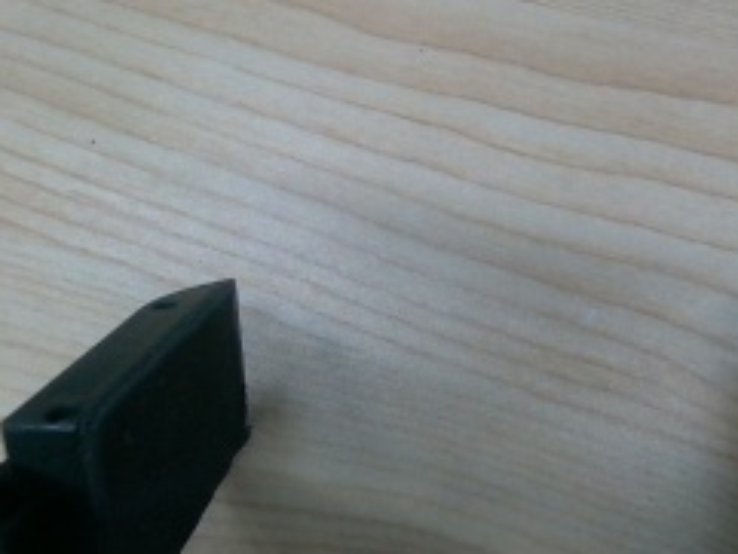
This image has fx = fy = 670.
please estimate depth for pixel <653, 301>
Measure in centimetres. 10.5 centimetres.
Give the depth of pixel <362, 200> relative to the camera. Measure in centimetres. 12.1 centimetres.
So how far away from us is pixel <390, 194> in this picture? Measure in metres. 0.121 metres.
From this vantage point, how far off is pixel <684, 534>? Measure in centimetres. 8.8 centimetres.
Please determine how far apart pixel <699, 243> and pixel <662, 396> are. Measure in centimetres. 2.9 centimetres.
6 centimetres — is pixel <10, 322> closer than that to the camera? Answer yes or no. No.
